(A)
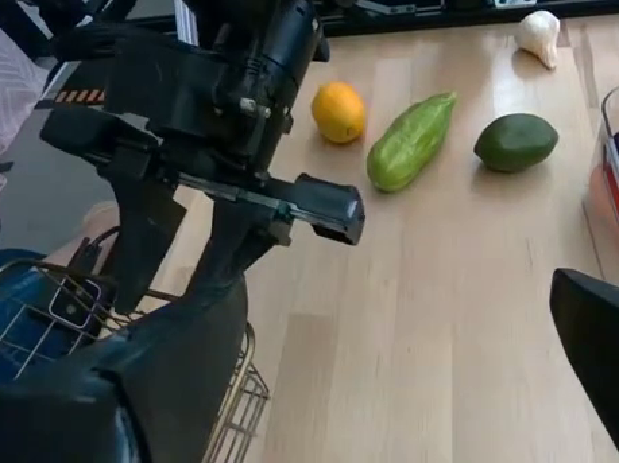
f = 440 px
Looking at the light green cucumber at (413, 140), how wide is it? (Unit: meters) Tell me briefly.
About 0.052 meters.
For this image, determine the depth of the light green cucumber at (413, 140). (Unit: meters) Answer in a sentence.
The camera is 0.425 meters from the light green cucumber at (413, 140).
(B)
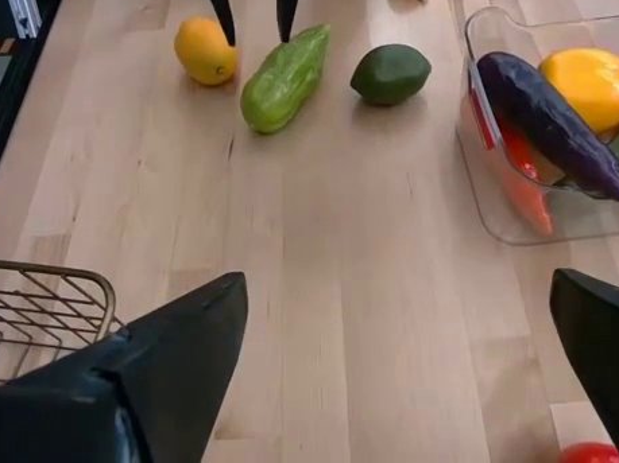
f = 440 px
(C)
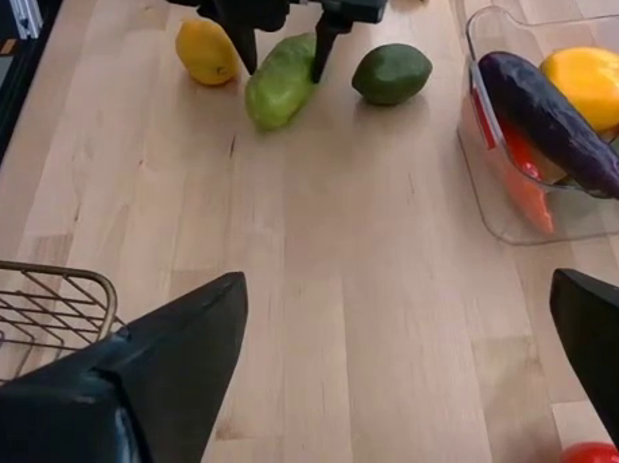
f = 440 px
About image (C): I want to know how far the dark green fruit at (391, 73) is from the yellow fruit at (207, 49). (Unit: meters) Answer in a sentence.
It comes to 0.181 meters.
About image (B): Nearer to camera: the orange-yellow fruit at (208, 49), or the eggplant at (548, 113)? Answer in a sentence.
The eggplant is closer.
